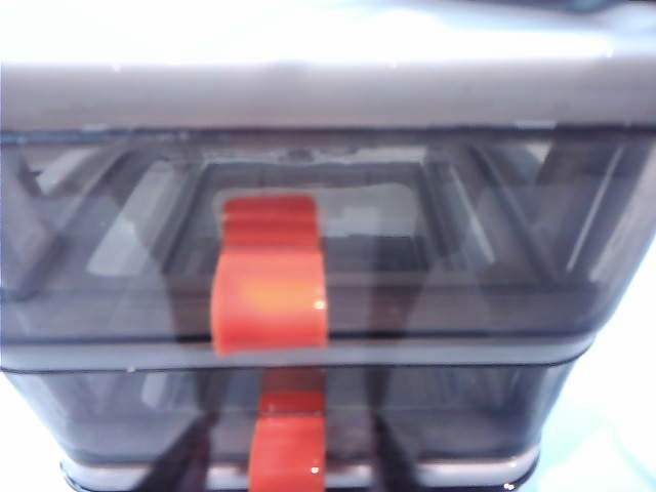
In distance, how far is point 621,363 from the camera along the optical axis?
0.213 metres

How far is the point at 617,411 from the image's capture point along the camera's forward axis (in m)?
0.194

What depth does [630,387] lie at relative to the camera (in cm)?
20.2

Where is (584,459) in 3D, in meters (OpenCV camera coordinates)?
(0.094, 0.081, 0.177)

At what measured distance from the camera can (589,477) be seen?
0.172 meters

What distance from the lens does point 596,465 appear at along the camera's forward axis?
17.5 cm

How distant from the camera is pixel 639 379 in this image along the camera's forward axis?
20.6 centimetres

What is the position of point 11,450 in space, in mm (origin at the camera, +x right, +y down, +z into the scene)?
(-127, 80, 181)

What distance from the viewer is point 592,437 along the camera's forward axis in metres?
0.184

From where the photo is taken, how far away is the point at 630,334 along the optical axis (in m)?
0.227

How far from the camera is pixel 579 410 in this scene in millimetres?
194
